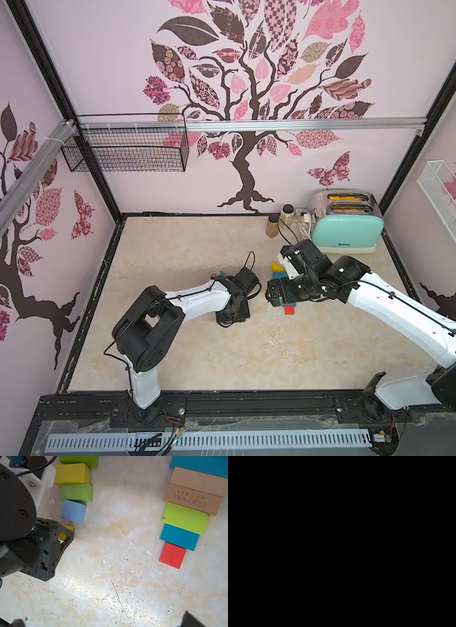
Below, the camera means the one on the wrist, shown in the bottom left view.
Do you know how wide the red cube at (172, 555) is?
A) 0.03 meters
B) 0.02 meters
A
